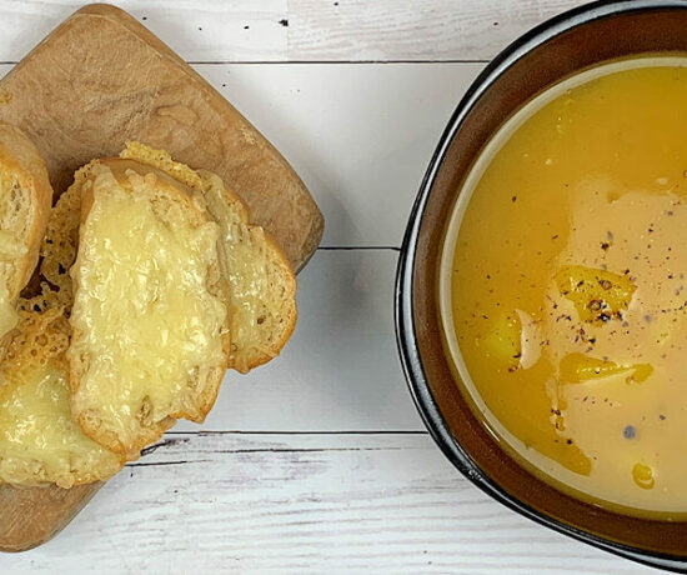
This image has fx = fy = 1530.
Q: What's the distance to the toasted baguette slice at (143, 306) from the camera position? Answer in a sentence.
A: The camera's distance to the toasted baguette slice at (143, 306) comes out to 52.7 cm.
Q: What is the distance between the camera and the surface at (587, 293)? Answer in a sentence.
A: The distance between the lens and the surface at (587, 293) is 52.3 cm.
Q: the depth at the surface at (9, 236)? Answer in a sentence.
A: The camera is separated from the surface at (9, 236) by 52.6 cm.
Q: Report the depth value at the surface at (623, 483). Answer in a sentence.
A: Relative to the camera, the surface at (623, 483) sits at a depth of 53.6 cm.
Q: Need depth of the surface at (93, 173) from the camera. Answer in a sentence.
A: Looking through the camera, the surface at (93, 173) is about 53.8 cm away.
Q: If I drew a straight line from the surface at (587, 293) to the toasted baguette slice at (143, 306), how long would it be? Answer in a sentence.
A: distance from the surface at (587, 293) to the toasted baguette slice at (143, 306) is roughly 15.2 cm
